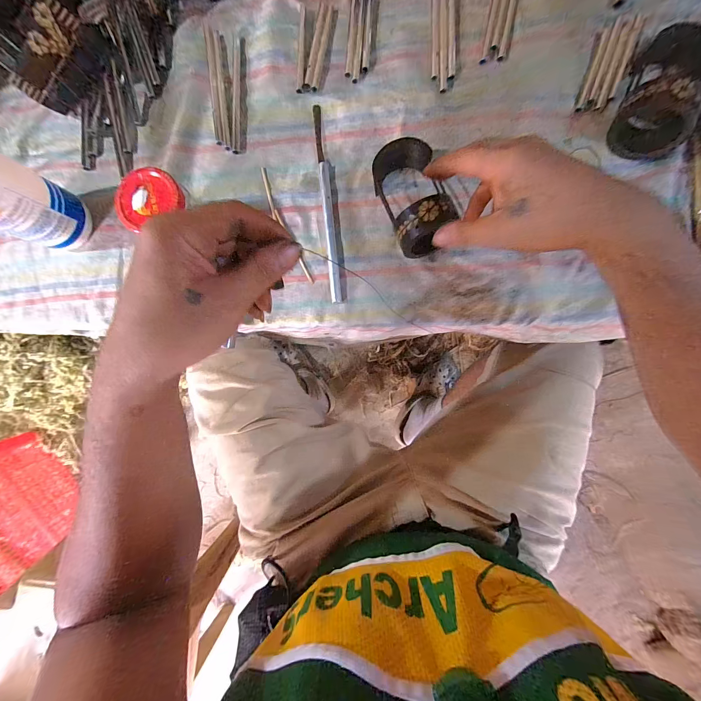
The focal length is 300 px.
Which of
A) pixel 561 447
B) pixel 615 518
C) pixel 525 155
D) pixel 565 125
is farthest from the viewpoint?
pixel 615 518

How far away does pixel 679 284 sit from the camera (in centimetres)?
19.6

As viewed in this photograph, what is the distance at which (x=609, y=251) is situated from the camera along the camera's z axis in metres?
0.203

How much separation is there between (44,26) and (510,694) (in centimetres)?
68.8

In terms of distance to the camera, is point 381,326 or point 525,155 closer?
point 525,155

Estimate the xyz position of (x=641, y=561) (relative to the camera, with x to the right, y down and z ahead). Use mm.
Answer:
(780, 566, 806)

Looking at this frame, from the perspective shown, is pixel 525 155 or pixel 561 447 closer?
pixel 525 155

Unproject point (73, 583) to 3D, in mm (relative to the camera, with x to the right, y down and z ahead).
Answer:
(-197, 166, 214)

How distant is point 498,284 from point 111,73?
0.532m

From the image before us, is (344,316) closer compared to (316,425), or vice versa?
(344,316)

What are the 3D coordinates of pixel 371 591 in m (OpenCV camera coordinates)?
(0.017, 0.192, 0.240)

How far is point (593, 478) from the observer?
84.6 cm

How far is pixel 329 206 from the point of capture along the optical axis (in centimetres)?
36.4

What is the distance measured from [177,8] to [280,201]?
0.270m

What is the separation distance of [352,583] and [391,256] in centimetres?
33.5

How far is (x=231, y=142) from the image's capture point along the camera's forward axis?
14.72 inches

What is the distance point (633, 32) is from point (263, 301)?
0.499 metres

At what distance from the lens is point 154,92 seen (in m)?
0.379

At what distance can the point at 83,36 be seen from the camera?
339 millimetres

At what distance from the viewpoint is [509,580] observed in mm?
267

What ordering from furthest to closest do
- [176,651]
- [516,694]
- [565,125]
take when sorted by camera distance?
[565,125] → [176,651] → [516,694]

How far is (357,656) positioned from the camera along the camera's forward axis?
190mm

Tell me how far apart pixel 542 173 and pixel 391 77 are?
264 millimetres
